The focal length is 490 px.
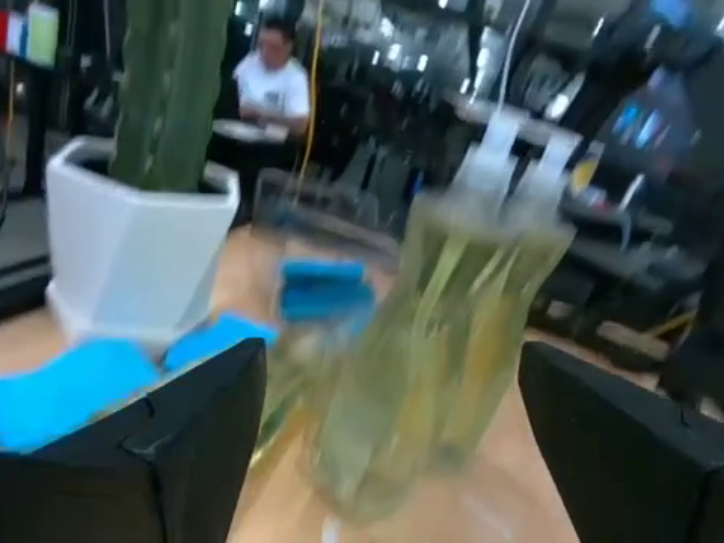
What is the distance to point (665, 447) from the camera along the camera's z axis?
64 mm

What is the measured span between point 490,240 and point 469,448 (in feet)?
0.688

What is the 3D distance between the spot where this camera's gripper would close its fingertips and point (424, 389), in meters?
0.203

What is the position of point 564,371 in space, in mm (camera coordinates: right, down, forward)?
(37, 18, 90)

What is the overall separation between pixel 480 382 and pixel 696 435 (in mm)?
287

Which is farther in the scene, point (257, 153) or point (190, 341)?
point (257, 153)

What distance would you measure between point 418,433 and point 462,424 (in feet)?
0.234

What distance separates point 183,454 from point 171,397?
1.3 centimetres

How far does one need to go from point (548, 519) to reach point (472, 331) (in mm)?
180

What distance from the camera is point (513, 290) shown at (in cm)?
31.0

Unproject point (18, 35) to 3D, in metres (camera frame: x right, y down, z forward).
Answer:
(-1.497, -1.031, 2.046)

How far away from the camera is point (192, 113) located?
35.2 cm

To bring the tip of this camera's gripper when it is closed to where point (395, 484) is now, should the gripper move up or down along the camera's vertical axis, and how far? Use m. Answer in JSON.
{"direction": "down", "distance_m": 0.120}

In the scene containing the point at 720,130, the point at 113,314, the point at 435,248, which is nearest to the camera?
the point at 435,248

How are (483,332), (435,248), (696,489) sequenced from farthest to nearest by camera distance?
(483,332) → (435,248) → (696,489)

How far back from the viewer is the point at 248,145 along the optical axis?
1993 mm

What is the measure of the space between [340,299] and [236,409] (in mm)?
475

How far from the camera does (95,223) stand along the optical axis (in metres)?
0.332

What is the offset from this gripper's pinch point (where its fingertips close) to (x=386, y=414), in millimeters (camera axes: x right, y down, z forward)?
(10, 66, 184)

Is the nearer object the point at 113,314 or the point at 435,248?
the point at 435,248

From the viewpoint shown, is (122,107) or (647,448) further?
(122,107)

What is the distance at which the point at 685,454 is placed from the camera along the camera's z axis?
0.203ft

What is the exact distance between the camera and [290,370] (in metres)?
0.333

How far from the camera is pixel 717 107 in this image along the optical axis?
51.1 cm

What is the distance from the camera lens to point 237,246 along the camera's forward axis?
685 mm

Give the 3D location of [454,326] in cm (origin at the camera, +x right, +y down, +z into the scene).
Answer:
(5.5, 3.3, 29.7)

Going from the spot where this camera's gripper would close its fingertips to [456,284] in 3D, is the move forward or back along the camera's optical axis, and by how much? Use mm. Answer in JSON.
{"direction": "forward", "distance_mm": 168}
